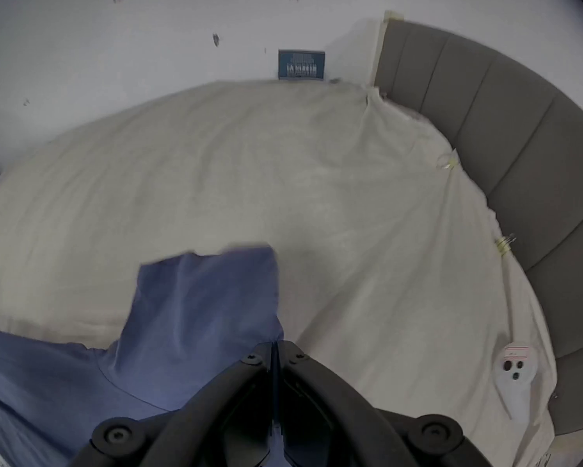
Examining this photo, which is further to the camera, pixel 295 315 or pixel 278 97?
pixel 278 97

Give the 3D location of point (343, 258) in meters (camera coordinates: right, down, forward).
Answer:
(0.061, 0.029, 0.253)

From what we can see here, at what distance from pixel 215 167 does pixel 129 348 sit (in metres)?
0.293

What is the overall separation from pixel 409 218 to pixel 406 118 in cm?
33.5

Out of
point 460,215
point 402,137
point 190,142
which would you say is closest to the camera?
point 460,215

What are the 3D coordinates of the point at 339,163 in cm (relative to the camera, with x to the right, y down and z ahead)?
(8.0, -11.6, 35.4)

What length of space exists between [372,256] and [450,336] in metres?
0.141

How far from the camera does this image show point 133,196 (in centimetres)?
30.4

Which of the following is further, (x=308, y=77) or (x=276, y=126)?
(x=308, y=77)

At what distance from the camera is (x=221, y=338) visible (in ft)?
0.601

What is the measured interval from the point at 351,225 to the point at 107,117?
92.7cm

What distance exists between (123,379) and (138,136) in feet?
1.707

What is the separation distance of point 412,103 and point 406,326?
0.592 metres

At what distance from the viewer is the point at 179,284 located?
21.5 centimetres

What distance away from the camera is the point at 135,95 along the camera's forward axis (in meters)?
0.630

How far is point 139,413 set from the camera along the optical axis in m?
0.137

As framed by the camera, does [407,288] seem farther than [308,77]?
No

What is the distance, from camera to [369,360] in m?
0.190

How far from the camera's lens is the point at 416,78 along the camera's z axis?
45.6 cm

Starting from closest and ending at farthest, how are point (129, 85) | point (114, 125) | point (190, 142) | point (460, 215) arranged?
point (460, 215) < point (190, 142) < point (114, 125) < point (129, 85)

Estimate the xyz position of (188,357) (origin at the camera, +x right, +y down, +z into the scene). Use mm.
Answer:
(-97, 117, 174)

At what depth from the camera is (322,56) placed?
67.3cm

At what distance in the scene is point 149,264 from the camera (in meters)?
0.232
